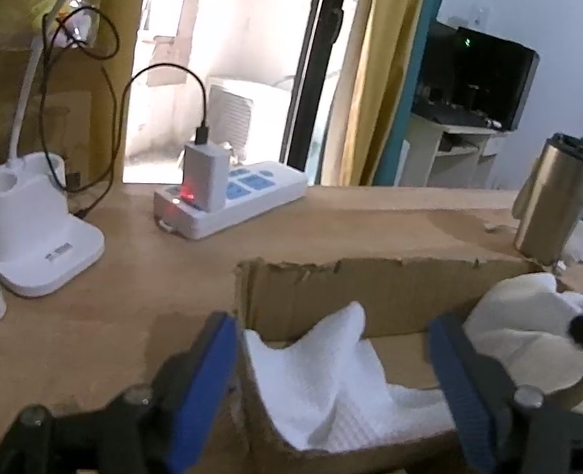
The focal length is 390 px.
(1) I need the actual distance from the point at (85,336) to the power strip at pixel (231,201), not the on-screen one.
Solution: 20.3 cm
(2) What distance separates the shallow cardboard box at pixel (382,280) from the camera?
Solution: 25.7 cm
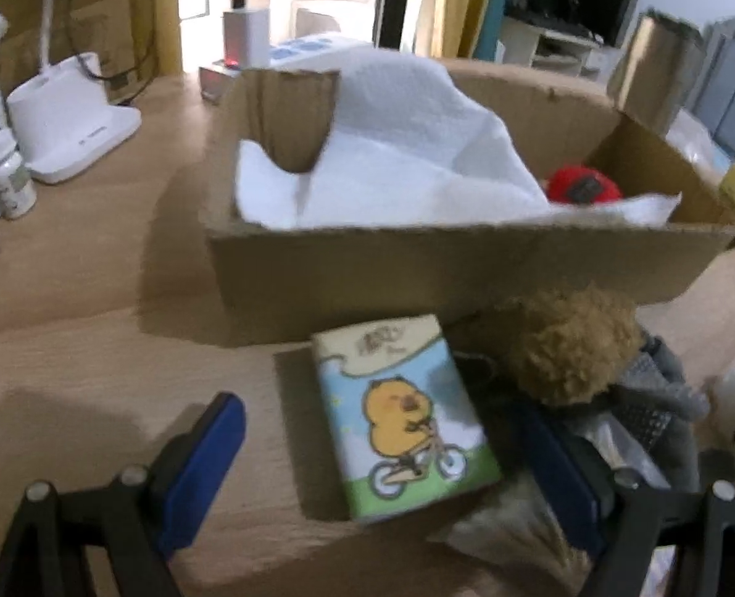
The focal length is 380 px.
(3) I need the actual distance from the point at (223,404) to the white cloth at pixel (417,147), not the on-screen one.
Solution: 14.9 cm
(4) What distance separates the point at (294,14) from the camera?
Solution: 190.0 cm
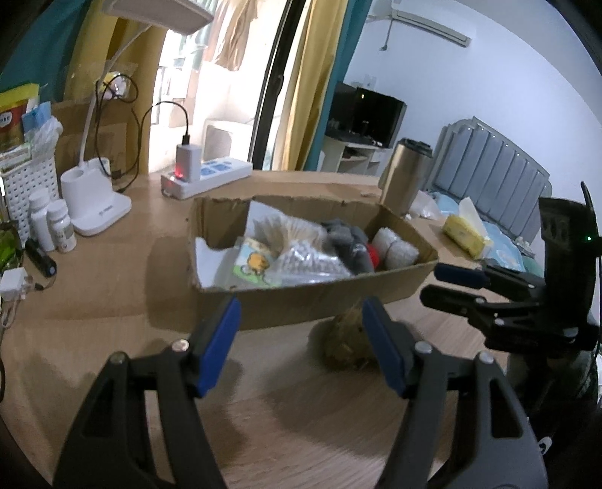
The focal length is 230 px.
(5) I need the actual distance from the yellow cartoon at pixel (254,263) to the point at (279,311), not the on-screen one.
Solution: 4.9 cm
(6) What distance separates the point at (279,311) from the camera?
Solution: 17.7 cm
